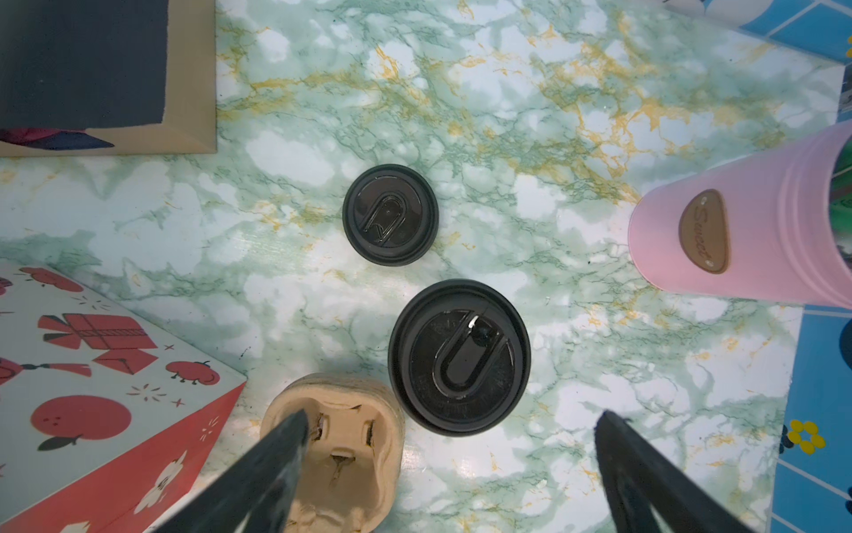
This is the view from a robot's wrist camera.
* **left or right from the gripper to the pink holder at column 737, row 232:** right
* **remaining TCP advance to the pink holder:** 5 inches
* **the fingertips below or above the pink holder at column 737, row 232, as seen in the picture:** below
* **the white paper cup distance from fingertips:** 3 inches
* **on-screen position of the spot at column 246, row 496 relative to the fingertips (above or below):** below
